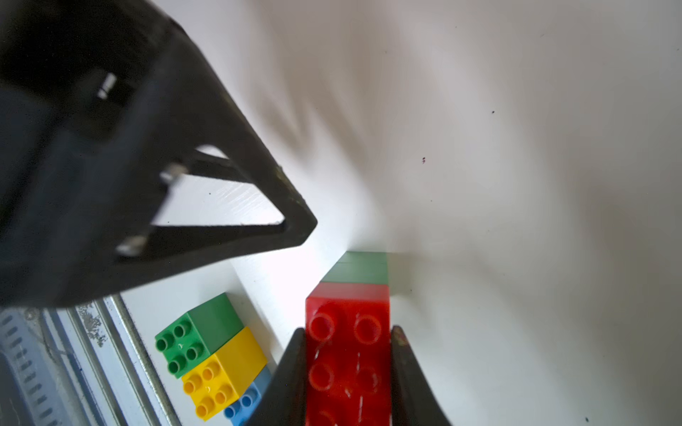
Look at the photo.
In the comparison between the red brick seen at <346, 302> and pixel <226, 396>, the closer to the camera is the red brick seen at <346, 302>.
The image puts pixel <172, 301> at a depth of 199 mm.
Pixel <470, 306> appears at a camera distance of 169 mm.
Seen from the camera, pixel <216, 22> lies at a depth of 192 mm.
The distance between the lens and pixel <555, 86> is 162 mm.
